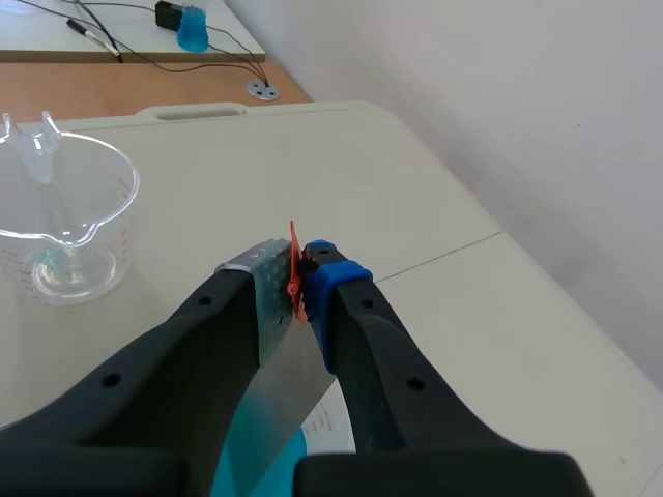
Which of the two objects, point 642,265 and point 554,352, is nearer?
point 554,352

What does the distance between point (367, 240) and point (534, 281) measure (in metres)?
0.193

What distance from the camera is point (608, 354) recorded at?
40.0cm

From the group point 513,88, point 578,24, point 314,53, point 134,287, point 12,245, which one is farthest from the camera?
point 314,53

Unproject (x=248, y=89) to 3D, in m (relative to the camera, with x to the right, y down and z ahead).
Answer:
(-0.199, -0.347, 0.895)

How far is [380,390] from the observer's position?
66mm

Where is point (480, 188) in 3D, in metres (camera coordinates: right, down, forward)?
(0.232, -0.093, 0.661)

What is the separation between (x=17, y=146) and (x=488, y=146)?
584mm

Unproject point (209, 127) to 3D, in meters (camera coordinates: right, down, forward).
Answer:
(-0.138, -0.127, 0.435)

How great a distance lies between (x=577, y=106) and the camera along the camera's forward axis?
514 millimetres

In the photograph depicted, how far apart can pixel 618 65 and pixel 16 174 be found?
599 mm

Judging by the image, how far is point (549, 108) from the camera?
0.542 meters

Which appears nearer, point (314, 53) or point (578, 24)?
point (578, 24)

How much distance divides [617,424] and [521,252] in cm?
19.1

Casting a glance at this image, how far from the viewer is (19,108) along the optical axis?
65.9cm

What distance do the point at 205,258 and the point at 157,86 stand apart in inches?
24.67

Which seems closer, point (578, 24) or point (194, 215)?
point (194, 215)

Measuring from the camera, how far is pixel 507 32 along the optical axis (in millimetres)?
559

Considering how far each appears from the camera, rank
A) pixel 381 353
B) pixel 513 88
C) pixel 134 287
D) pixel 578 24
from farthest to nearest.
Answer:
pixel 513 88, pixel 578 24, pixel 134 287, pixel 381 353

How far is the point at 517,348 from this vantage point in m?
0.371

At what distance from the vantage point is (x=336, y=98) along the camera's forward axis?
88.4cm

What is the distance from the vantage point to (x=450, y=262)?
1.368 ft

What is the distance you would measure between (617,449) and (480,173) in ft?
1.411
